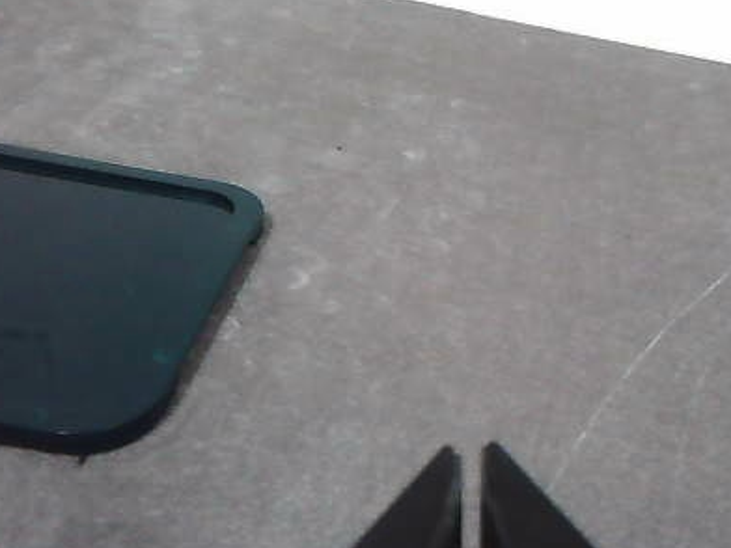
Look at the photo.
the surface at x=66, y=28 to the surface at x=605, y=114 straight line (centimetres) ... 34.5
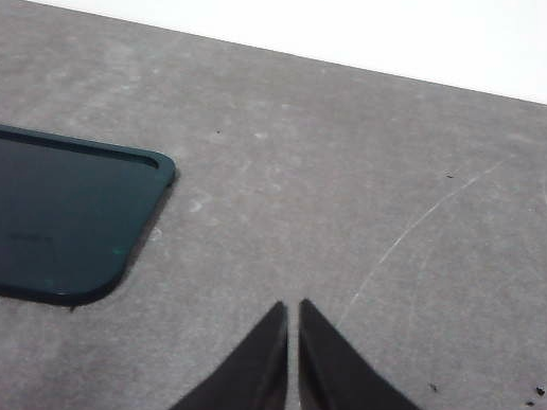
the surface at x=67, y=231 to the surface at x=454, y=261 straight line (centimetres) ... 26.4
